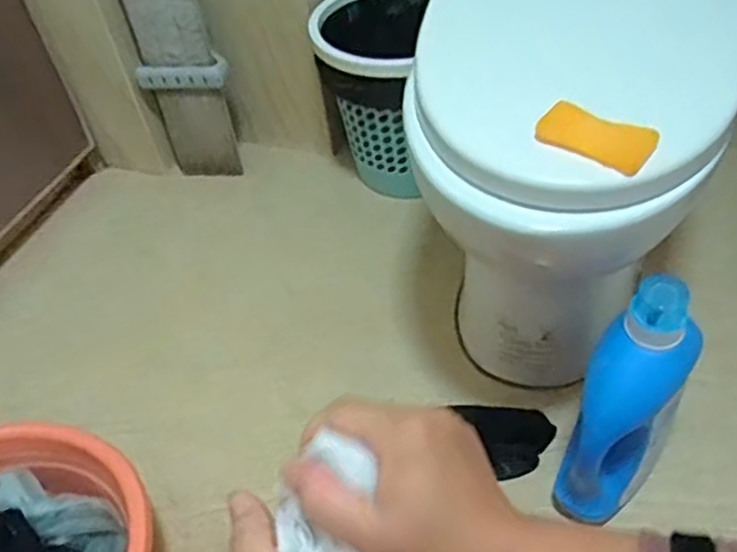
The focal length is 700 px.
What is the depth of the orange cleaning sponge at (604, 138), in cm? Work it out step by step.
Edges: (539, 119), (651, 156)
Physical size ≈ 10.5 cm
Size in the image = √((651 - 539)² + (156 - 119)²) = 118 px
Depth = focal length · physical size / size in the image = 700 · 10.5 / 118 = 62.3 cm
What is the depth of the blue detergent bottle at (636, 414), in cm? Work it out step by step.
Edges: (675, 276), (577, 521)
Physical size ≈ 29.1 cm
Size in the image = √((675 - 577)² + (521 - 276)²) = 264 px
Depth = focal length · physical size / size in the image = 700 · 29.1 / 264 = 77.2 cm
